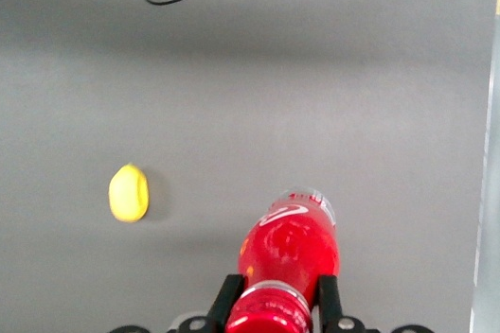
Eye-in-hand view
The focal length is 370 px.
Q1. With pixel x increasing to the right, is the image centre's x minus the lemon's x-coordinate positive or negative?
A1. positive

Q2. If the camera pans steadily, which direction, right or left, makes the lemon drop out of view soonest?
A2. right

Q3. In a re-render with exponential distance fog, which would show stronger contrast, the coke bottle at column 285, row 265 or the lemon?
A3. the coke bottle

